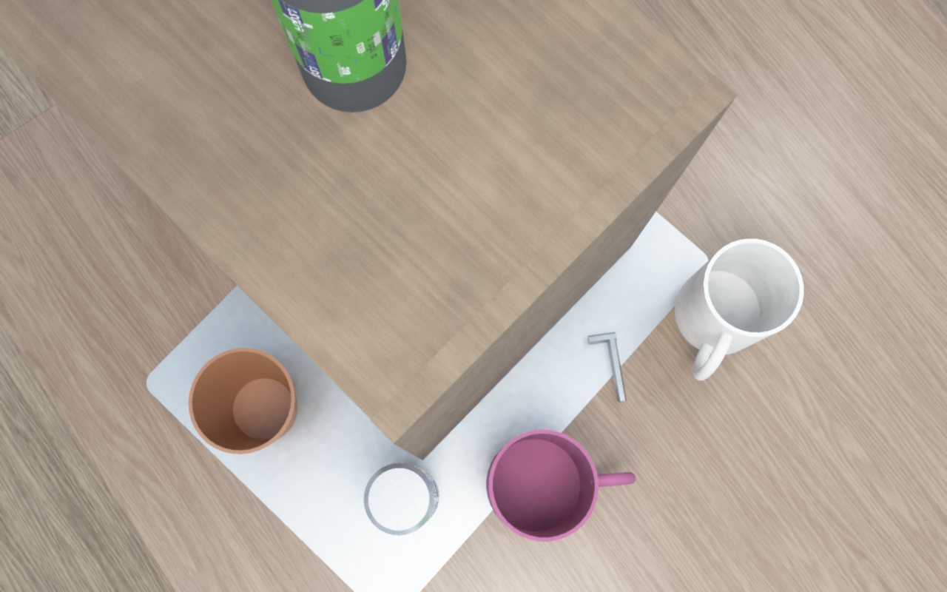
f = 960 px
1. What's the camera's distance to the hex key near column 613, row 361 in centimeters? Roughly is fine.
86
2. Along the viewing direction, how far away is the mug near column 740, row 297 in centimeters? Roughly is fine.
87
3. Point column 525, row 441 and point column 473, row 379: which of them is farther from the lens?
point column 525, row 441
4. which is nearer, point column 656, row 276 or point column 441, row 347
point column 441, row 347
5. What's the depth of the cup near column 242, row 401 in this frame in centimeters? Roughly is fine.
85
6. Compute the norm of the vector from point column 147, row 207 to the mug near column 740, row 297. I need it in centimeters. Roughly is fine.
55
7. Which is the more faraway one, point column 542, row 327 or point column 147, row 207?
point column 147, row 207
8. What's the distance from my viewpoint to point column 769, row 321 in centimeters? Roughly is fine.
83
